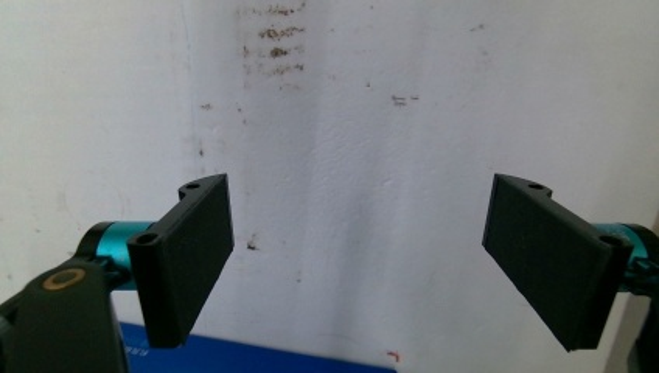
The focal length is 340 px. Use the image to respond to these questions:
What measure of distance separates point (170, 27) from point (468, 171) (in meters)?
0.212

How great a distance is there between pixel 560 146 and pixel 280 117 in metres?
0.175

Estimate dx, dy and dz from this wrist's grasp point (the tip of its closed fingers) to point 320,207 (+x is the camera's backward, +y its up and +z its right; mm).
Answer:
(-120, -7, -16)

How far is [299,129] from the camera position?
0.727 ft

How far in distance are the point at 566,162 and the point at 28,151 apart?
37.7 centimetres

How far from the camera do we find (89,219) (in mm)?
262

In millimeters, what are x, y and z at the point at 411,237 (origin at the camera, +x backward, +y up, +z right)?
(-231, -34, 56)

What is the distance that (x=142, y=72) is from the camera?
22.6cm

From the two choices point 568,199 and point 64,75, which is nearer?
point 568,199

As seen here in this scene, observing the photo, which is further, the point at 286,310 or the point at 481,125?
the point at 286,310

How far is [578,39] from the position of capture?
0.617 feet

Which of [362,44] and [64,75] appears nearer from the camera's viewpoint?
[362,44]

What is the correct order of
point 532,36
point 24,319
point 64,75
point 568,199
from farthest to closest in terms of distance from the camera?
point 64,75 → point 568,199 → point 532,36 → point 24,319

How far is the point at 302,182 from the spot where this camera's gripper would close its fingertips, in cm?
12.1

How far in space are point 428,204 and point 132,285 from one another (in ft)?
0.605

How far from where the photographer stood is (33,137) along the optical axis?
250 millimetres

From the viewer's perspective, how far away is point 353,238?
0.236m

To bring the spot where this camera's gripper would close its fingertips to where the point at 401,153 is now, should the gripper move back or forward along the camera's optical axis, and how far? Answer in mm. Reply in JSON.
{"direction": "forward", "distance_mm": 103}

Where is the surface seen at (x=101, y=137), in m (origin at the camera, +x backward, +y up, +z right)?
(-0.242, 0.036, -0.165)

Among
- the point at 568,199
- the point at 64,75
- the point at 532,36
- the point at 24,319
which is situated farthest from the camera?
the point at 64,75

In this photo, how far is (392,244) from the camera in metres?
0.234

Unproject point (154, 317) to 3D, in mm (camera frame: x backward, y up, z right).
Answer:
(-71, -28, -37)

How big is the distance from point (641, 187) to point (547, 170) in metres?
0.055

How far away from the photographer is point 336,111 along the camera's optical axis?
216 millimetres

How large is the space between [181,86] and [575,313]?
9.26 inches

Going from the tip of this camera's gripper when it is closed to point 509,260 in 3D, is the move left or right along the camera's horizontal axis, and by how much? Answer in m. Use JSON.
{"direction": "right", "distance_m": 0.041}

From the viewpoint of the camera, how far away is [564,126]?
20.0 centimetres
